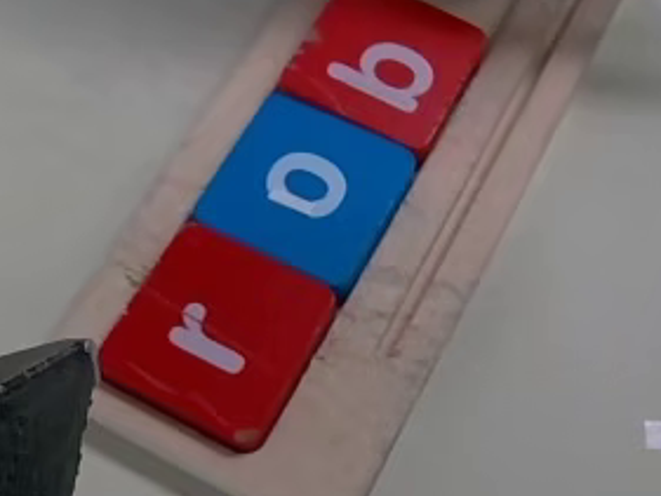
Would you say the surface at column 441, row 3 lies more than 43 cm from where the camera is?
no
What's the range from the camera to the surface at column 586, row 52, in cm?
About 19 cm.
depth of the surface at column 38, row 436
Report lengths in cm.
The depth is 9 cm.
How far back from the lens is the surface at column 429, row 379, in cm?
It's 16 cm away.
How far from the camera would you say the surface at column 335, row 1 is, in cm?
19 cm from the camera.
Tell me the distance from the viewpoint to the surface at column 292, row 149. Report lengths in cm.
About 17 cm from the camera.
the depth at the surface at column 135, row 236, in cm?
It's roughly 17 cm from the lens.
